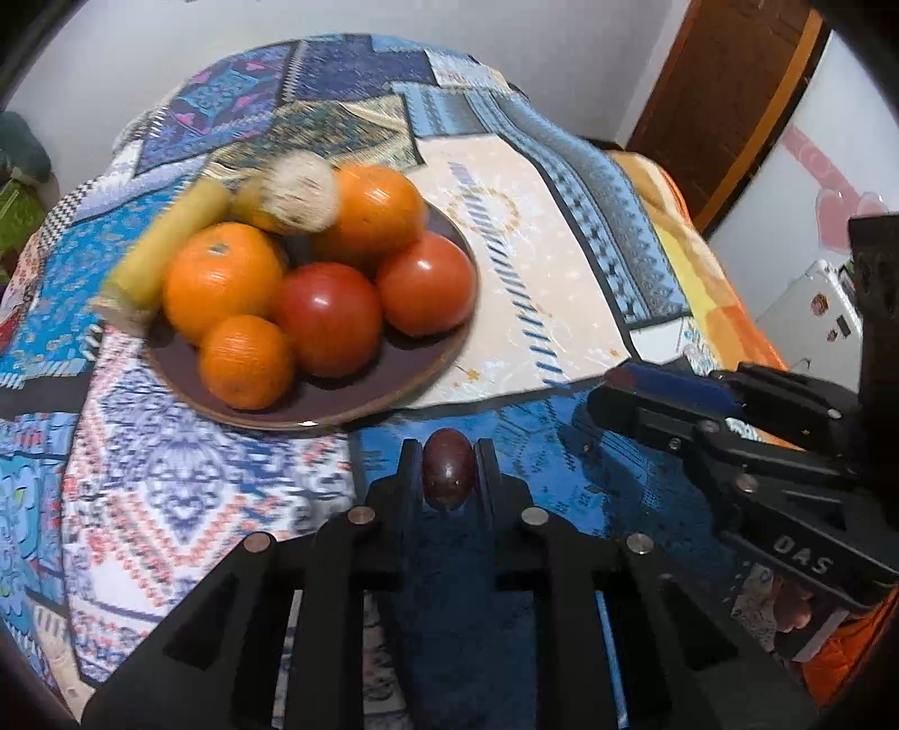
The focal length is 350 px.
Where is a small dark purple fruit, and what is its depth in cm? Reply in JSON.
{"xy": [448, 476], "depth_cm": 11.0}
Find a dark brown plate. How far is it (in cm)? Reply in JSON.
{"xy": [404, 388], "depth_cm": 14.0}
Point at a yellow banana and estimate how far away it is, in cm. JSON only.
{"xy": [168, 242], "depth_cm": 12.3}
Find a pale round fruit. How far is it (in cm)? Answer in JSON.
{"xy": [306, 194], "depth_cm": 11.4}
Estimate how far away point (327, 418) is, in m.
0.127
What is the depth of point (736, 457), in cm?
6.9
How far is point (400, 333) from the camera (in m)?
0.168
